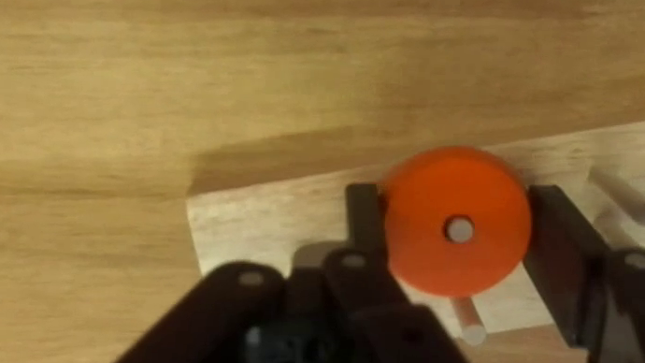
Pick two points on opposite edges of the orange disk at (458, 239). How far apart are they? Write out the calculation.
Real size: about 3.4 cm
Edges: (453, 147), (462, 295)
Size in the image = sqrt((462 - 453)^2 + (295 - 147)^2) = 148 px
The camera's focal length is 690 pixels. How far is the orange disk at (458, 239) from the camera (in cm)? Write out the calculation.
Depth = focal length * real size / size in the image = 690 * 3.4 / 148 = 15.9 cm
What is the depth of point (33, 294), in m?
0.195
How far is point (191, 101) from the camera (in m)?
0.180
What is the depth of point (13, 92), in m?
0.179
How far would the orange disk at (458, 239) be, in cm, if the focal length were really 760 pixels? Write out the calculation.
Depth = focal length * real size / size in the image = 760 * 3.4 / 148 = 17.5 cm
